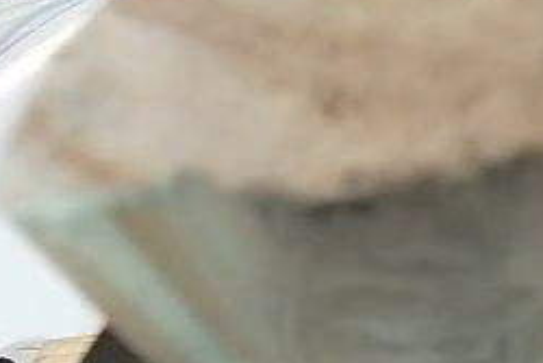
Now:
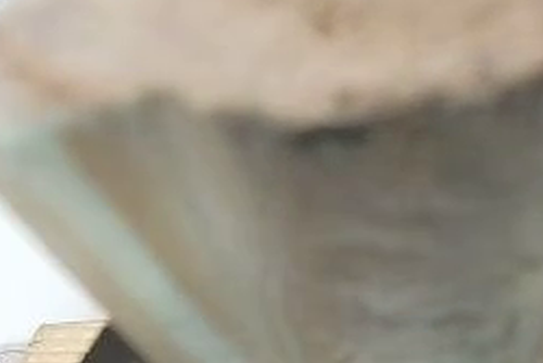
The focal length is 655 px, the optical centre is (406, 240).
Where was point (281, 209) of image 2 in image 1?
moved
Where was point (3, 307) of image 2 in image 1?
[17, 306]
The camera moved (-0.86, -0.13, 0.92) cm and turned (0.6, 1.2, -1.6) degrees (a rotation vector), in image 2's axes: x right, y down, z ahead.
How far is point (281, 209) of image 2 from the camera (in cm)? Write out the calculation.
In image 1: it moved, so can't triangulate
Depth by eye ~ 4.7 cm
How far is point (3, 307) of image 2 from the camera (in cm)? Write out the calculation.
In image 1: (17, 306)
Lens distortion: small
Corrected for the turn = (17, 306) rotated by (-0.6, -1.2, 1.6) degrees = (-4, 303)
Parallax in x = -4 - 3 = -7 px, too small to triangulate
Depth by eye ~ 29.6 cm
